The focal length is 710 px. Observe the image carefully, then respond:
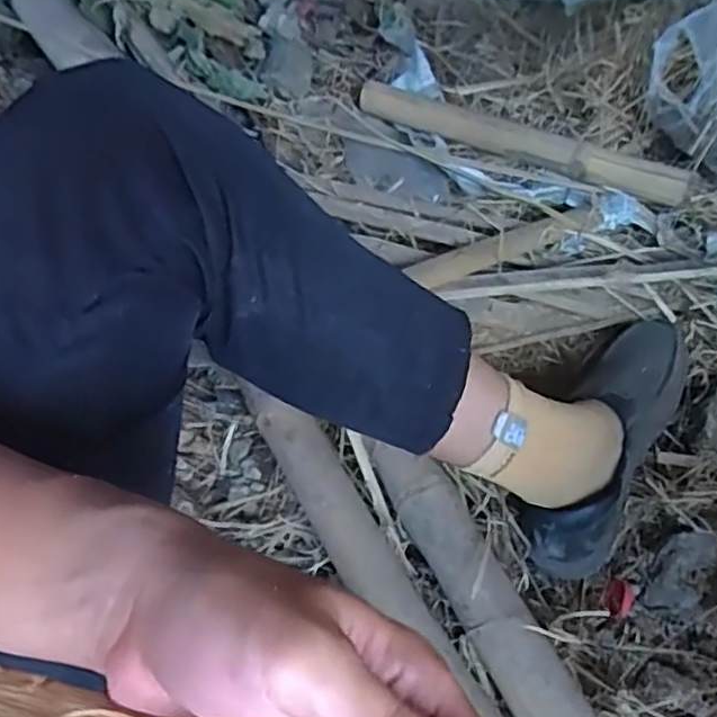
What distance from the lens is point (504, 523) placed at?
0.594 m

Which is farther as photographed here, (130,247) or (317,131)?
(317,131)

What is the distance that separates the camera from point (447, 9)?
1.199m

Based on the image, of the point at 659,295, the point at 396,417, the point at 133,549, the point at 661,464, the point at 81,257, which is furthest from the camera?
the point at 659,295

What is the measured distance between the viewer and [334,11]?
1172 millimetres

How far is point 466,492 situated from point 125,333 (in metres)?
0.335

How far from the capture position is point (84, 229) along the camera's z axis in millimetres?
378

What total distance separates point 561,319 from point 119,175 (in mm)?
470

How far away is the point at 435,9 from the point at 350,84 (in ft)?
0.798

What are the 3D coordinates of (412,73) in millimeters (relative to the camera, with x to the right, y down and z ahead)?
(80, -393, 1009)

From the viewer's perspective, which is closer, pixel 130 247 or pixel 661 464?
pixel 130 247

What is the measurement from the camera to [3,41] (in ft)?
3.372

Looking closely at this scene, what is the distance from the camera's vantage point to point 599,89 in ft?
2.924

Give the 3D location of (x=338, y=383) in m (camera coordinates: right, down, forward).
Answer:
(-0.012, 0.018, 0.489)

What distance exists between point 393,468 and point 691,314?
39.1 cm

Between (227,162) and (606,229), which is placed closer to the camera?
(227,162)

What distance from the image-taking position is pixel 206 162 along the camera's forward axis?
16.74 inches

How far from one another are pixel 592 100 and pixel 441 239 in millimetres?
322

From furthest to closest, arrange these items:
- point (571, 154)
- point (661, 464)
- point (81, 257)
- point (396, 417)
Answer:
point (571, 154) > point (661, 464) > point (396, 417) > point (81, 257)

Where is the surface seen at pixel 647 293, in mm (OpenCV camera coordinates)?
(312, -71, 730)

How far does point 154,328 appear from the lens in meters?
0.386

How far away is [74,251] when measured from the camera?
37.4 cm

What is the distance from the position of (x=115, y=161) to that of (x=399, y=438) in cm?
25.6
